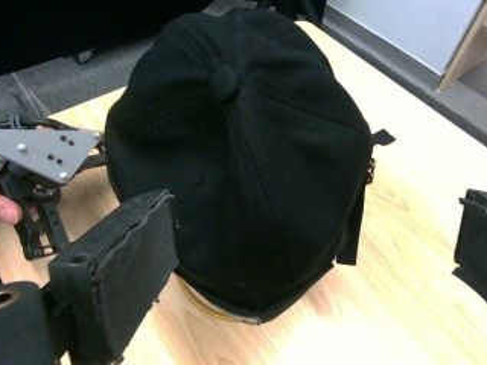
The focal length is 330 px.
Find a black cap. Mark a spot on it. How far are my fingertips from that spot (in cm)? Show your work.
Where the fingertips would meet: pixel (313, 201), depth ≈ 11.2 cm
Black cap: pixel (236, 126), depth ≈ 15.5 cm
Forward = object depth − fingertip depth = 15.5 − 11.2 = 4.3 cm
Right of the fingertips ≈ -3.2 cm
Down from the fingertips ≈ -3.2 cm
Total distance = √(forward² + right² + down²) = √(4.3² + (-3.2)² + (-3.2)²) = 6.2 cm
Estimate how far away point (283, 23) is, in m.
0.197
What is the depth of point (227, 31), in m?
0.164
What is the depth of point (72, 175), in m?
0.293
